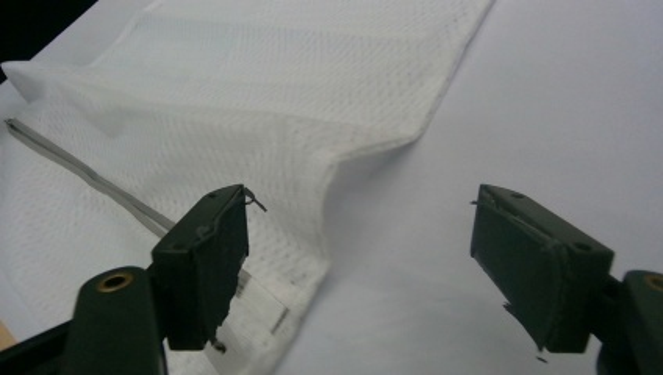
Q: Between the spot at [469, 208] and the spot at [405, 77], which is at greater depth?
A: The spot at [405, 77]
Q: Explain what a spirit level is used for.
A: A spirit level is used to check whether a surface is perfectly horizontal or vertical.
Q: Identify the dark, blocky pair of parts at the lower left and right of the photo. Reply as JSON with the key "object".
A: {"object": "gripper fingers"}
Q: What is the depth value of the small label located at [258, 305]?
A: 6.6 in
Q: Depth estimate for the spot at [304, 111], please.
A: 9.1 in
Q: Seen from the camera, which is farther off, the spot at [19, 192] or the spot at [326, 328]?
A: The spot at [19, 192]
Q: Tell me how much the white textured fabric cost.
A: Can't tell from the photo
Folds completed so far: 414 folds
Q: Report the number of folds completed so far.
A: 414 folds
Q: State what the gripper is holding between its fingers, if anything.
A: Nothing, it's open and empty
